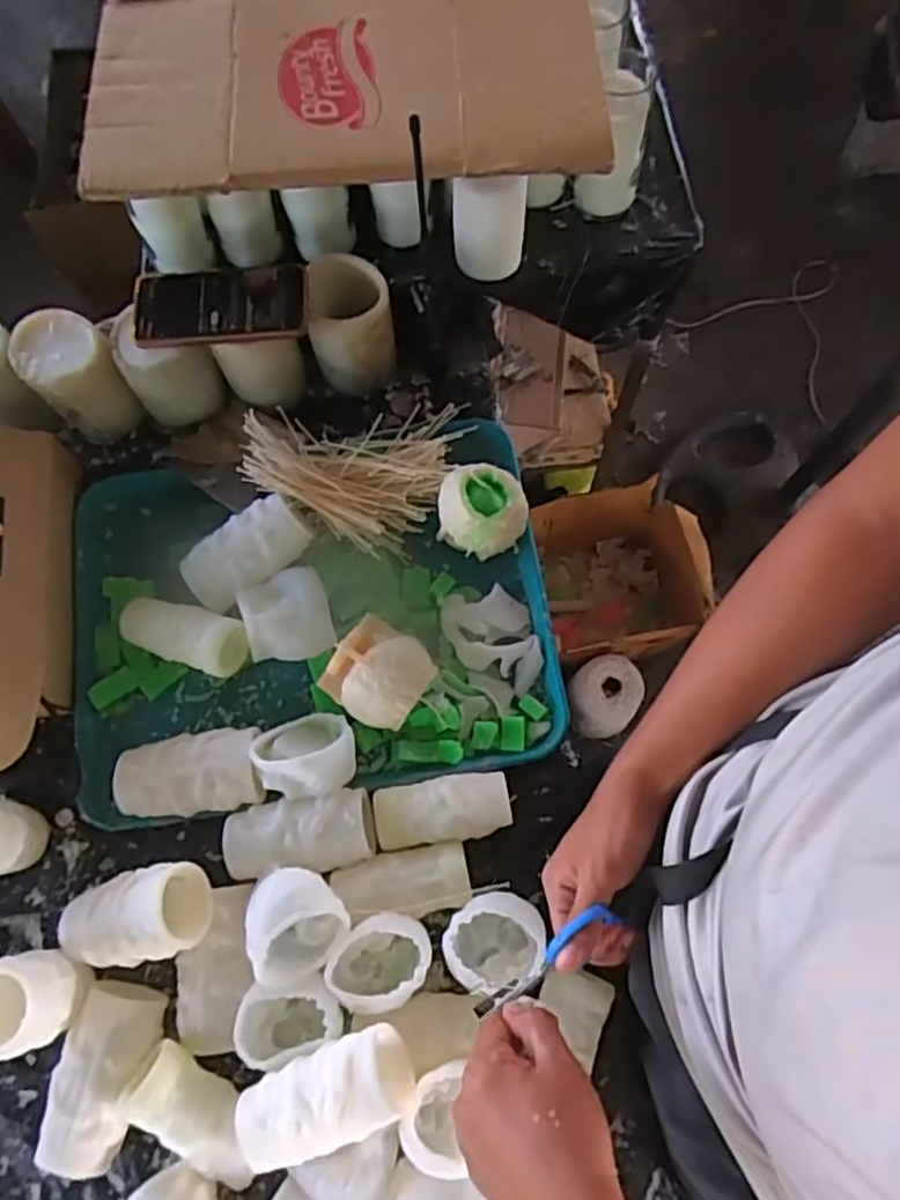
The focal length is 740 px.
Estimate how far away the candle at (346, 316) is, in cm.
74.0
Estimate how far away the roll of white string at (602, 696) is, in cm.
127.0
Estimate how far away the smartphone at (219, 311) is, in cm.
67.9
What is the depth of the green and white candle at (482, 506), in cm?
67.4
